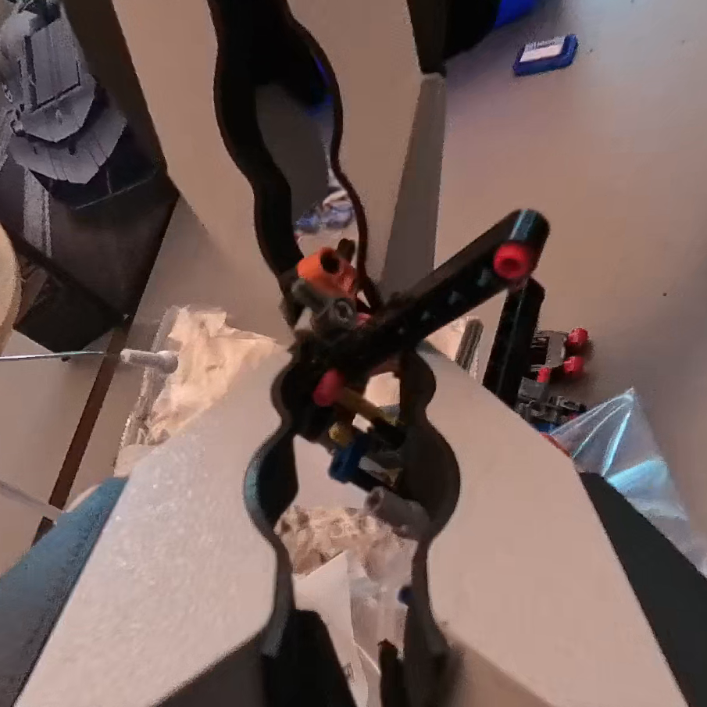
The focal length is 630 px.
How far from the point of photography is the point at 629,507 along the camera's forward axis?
8.6 centimetres

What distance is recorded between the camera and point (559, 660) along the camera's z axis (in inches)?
2.53

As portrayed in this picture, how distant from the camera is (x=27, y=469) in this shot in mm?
464

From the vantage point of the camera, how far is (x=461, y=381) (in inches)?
4.56

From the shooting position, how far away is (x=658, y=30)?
37.5cm

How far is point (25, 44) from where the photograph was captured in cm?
46.3

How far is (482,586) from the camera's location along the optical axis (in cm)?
7.3

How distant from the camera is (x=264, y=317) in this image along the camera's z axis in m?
0.417
